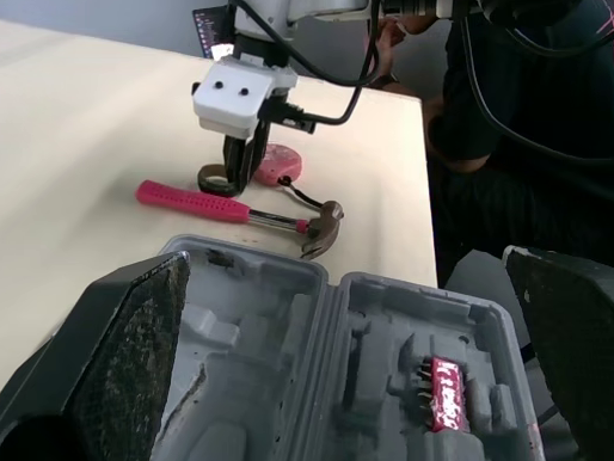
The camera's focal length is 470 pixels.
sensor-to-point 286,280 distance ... 33.7 centimetres
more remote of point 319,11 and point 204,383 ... Point 319,11
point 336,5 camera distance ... 33.1 centimetres
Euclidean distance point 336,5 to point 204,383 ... 26.7 centimetres
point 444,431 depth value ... 24.4 centimetres
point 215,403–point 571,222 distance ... 83.3 centimetres
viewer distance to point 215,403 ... 25.6 centimetres
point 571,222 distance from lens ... 87.6 centimetres
